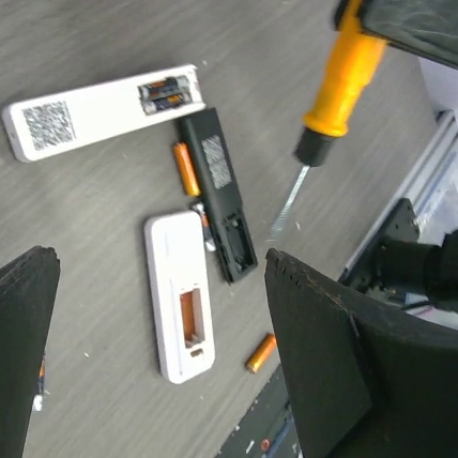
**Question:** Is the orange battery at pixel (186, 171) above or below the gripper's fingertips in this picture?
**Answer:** Above

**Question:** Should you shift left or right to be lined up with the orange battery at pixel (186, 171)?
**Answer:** Right

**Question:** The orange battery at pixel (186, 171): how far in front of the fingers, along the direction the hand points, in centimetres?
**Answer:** ~15 cm

